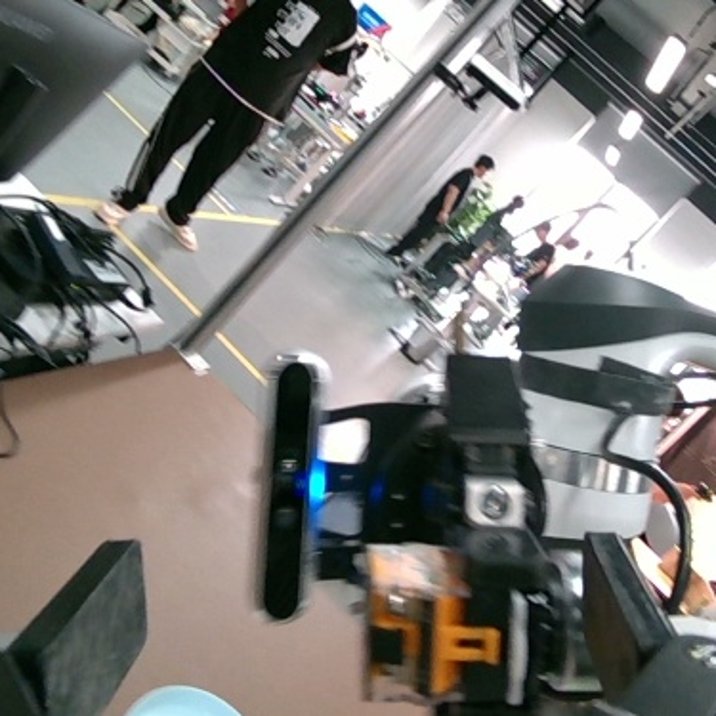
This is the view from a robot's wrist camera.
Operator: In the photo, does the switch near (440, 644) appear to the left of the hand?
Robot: No
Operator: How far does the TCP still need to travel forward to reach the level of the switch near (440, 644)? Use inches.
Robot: Roughly 1.9 in
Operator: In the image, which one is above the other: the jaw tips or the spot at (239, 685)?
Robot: The jaw tips
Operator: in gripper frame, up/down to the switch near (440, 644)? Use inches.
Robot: Down: 2.0 in
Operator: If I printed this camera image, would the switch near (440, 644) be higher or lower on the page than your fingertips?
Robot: Lower
